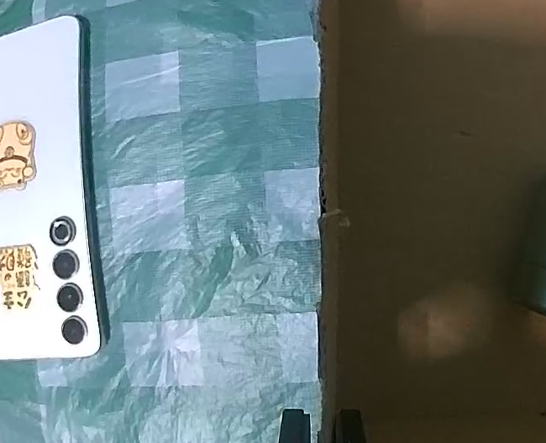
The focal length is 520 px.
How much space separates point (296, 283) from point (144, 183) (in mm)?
79

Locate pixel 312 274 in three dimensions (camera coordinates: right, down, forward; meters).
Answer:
(0.016, 0.022, 0.212)

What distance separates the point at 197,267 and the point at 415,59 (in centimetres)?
12.9

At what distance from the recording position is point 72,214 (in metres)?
0.22

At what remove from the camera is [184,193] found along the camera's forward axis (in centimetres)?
21.9

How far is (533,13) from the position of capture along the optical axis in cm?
20.3

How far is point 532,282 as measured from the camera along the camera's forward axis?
17.2 centimetres

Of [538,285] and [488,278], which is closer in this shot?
[538,285]

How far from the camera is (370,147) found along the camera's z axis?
0.684 ft

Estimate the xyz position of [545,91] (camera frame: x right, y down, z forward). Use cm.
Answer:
(11.9, -6.2, 20.2)

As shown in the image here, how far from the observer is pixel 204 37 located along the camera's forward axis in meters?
0.22

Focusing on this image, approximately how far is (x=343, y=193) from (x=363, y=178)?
0.01 m

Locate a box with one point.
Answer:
(322, 78)

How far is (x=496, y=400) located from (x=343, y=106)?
0.469 ft

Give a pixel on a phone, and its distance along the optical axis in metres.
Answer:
(32, 187), 0.222 metres

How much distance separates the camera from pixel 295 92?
0.21 metres

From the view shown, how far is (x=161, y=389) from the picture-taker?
21.7 cm

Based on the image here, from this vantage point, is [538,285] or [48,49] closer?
[538,285]
